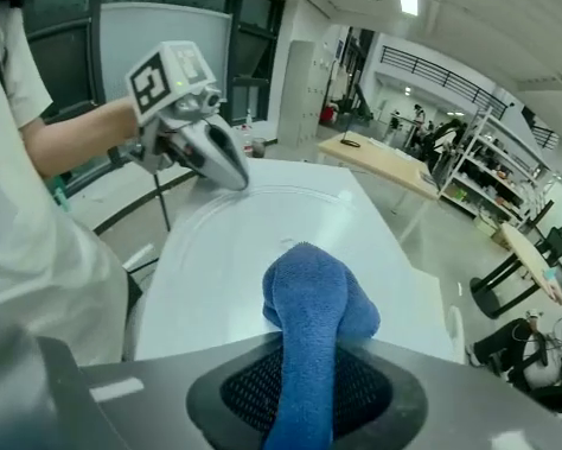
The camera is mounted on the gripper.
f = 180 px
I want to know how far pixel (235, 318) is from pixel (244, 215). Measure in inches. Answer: 5.0
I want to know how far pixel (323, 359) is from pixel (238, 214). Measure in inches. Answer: 7.7
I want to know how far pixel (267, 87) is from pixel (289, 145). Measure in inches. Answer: 43.0
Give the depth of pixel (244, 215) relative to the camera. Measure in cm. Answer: 22.8
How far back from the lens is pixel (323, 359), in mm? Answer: 62
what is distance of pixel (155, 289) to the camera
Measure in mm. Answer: 147
